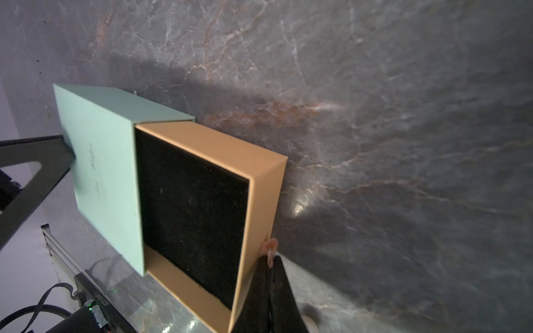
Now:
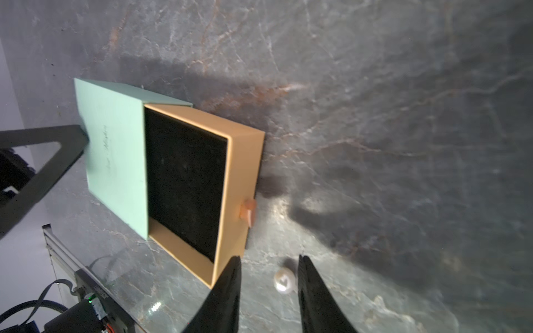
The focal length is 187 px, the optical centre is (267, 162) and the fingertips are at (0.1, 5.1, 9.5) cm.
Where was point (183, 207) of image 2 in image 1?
[189, 244]
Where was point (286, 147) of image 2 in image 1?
[313, 180]
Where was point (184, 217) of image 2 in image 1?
[190, 254]
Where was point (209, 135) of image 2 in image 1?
[223, 171]
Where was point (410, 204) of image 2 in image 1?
[487, 273]
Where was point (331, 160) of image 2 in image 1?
[373, 203]
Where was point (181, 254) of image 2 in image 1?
[187, 295]
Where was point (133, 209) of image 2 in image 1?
[127, 241]
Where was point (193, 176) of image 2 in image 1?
[200, 214]
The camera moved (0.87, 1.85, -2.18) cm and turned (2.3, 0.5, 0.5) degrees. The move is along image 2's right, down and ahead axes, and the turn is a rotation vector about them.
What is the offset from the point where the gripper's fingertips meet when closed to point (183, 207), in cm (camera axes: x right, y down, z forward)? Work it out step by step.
Same point in image 1: (189, 244)
Lens distortion: small
Without the rotation = (189, 244) rotated by (-2.3, -0.5, -0.5) degrees = (186, 254)
Parallax in y = 254 - 207 = 47 px
Pixels from centre = 254 - 162 = 92 px
Depth = (focal length * move down - pixels from centre * move ahead) / parallax = (187 * 1.85 - 92 * (-2.18)) / 47 = (345.95 - (-200.56)) / 47 = 546.51 / 47 = 11.6 cm
Right of the camera = (x - centre x) * depth / focal length = (183 - 267) * 11.6 / 187 = -5.2 cm
Down from the camera = (y - centre y) * depth / focal length = (207 - 162) * 11.6 / 187 = 2.8 cm
From the fingertips = (right, down, depth) - fingertips = (-5.2, 2.8, 11.6) - (0.1, 5.1, 9.5) = (-5.3, -2.3, 2.1) cm
Between the fingers? no
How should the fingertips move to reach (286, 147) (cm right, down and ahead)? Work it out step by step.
Same point in image 1: (313, 180)
Lens distortion: small
Without the rotation = (313, 180) rotated by (-2.3, -0.5, -0.5) degrees = (312, 187)
Parallax in y = 187 - 147 = 40 px
Pixels from centre = 187 - 162 = 25 px
Depth = (focal length * move down - pixels from centre * move ahead) / parallax = (187 * 1.85 - 25 * (-2.18)) / 40 = (345.95 - (-54.5)) / 40 = 400.45 / 40 = 10.0 cm
Right of the camera = (x - centre x) * depth / focal length = (286 - 267) * 10.0 / 187 = 1.0 cm
Down from the camera = (y - centre y) * depth / focal length = (147 - 162) * 10.0 / 187 = -0.8 cm
From the fingertips = (right, down, depth) - fingertips = (1.0, -0.8, 10.0) - (0.1, 5.1, 9.5) = (0.9, -5.9, 0.5) cm
Between the fingers? no
